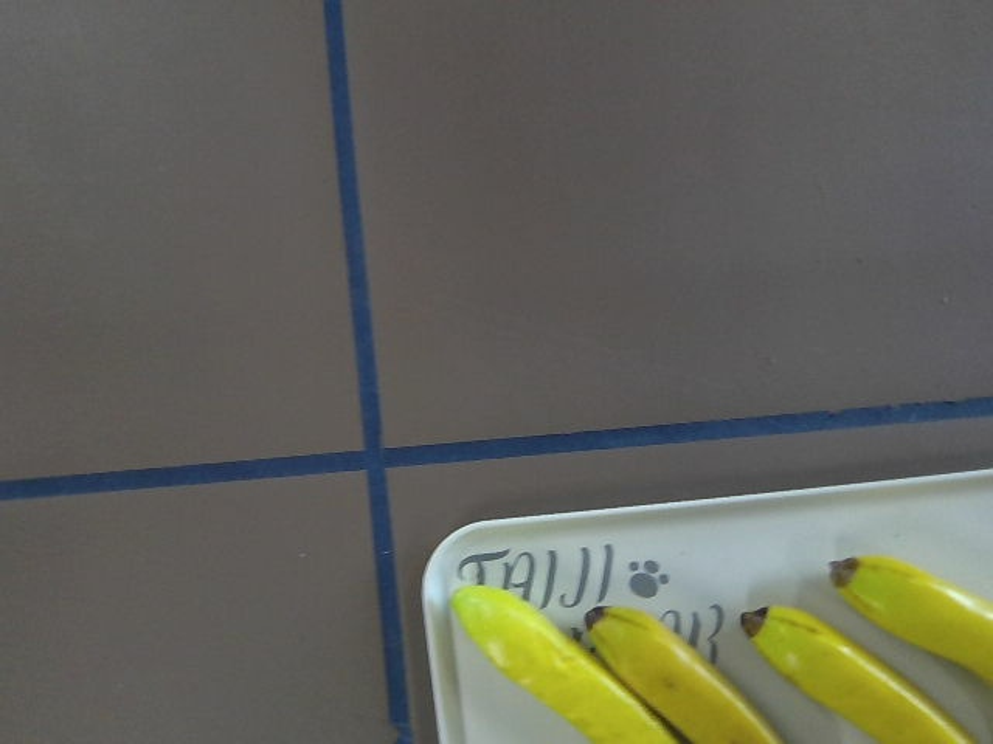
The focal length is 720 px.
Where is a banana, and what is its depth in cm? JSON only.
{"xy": [680, 685], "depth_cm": 33.1}
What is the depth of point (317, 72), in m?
0.38
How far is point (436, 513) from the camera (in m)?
0.37
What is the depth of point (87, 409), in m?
0.37
